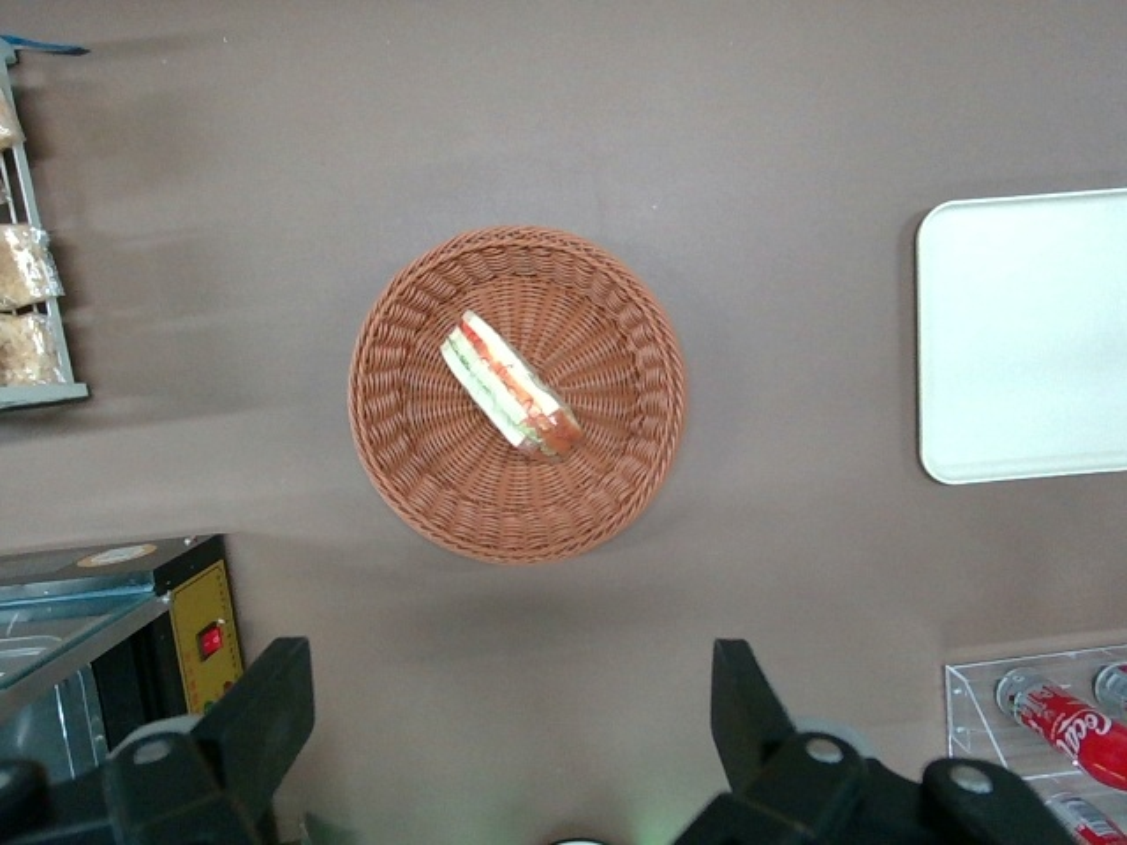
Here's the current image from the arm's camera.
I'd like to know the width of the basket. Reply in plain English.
Probably around 0.29 m.
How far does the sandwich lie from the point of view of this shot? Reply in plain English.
Around 0.54 m.
